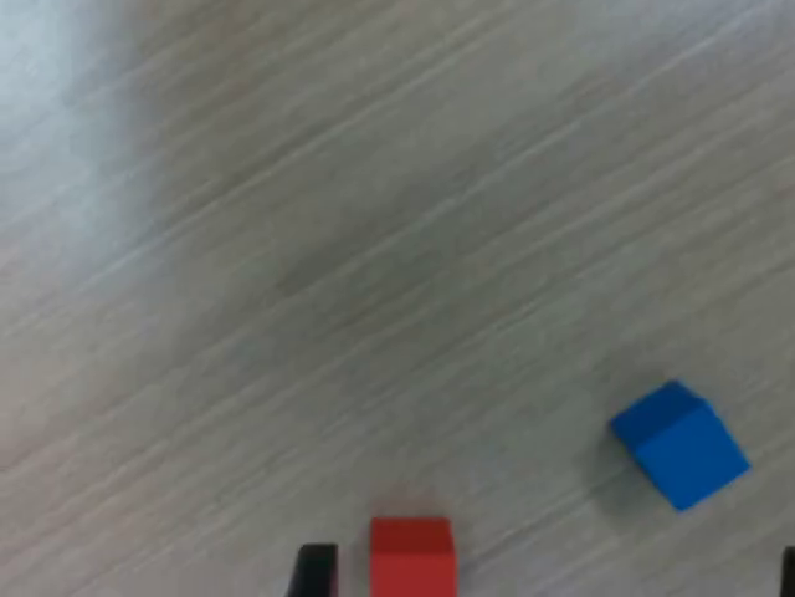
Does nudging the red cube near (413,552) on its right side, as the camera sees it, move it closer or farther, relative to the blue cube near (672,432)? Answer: farther
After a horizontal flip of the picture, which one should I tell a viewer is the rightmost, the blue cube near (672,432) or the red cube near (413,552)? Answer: the red cube
